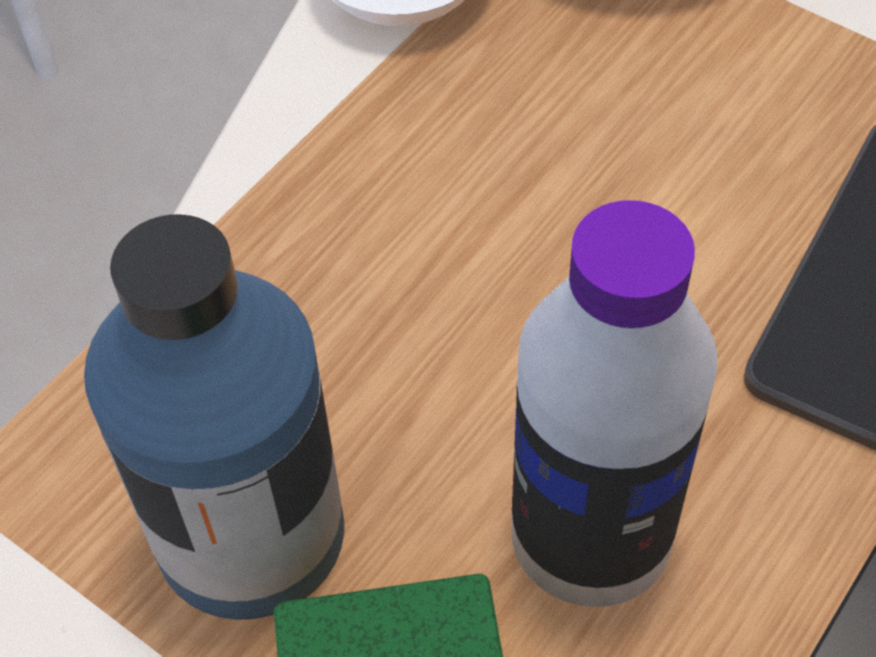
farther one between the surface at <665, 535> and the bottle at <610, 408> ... surface at <665, 535>
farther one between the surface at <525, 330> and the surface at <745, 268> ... surface at <745, 268>
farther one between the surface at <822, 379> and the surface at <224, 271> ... surface at <822, 379>
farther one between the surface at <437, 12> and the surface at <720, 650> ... surface at <437, 12>
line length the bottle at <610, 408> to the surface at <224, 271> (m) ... 0.104
